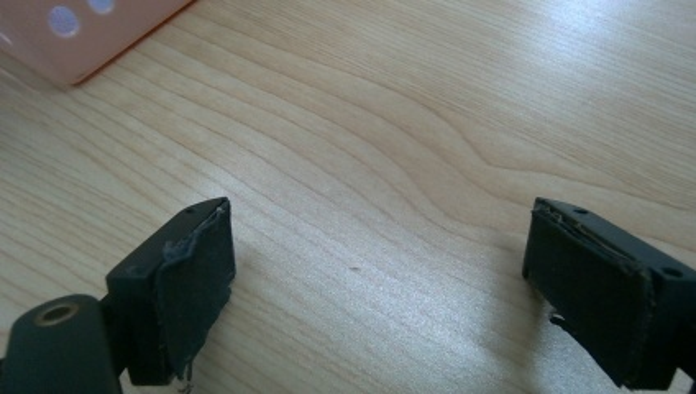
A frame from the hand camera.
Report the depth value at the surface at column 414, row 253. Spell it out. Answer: eleven centimetres
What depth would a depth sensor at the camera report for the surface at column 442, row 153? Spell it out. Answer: twelve centimetres
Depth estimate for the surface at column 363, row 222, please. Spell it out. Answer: eleven centimetres
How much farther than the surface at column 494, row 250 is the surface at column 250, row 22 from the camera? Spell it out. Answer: five centimetres
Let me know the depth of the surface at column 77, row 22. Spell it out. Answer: twelve centimetres
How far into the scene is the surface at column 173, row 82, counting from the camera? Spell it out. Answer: fourteen centimetres
